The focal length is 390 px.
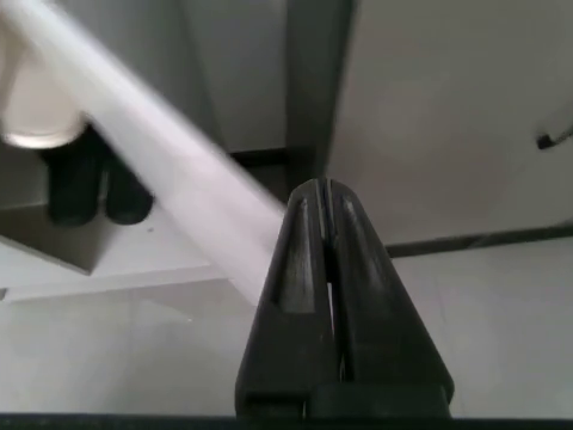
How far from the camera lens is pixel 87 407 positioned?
79.6 cm

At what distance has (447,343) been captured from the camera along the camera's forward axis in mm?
831

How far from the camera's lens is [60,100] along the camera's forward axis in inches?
15.68

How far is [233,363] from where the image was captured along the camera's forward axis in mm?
811

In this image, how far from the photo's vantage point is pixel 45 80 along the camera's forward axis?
40.4cm
